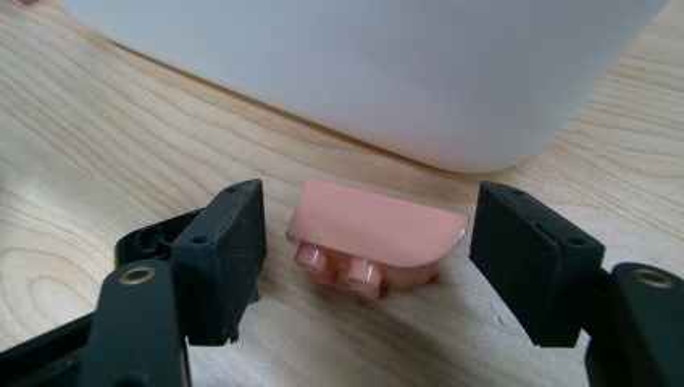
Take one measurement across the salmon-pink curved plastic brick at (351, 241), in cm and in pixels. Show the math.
True span ≈ 3.6 cm
Edge pixels: (290, 226), (437, 262)
Apparent span = √((437 - 290)² + (262 - 226)²) = 151 px
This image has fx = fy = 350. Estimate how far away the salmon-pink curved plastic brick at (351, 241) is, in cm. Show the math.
Distance from the camera = focal length · true span / apparent span = 350 · 3.6 / 151 = 8.3 cm
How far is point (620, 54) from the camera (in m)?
0.08
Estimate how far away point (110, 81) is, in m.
0.18
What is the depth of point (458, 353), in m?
0.11
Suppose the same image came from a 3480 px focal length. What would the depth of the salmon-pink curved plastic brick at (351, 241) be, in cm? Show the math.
Distance from the camera = focal length · true span / apparent span = 3480 · 3.6 / 151 = 83.0 cm
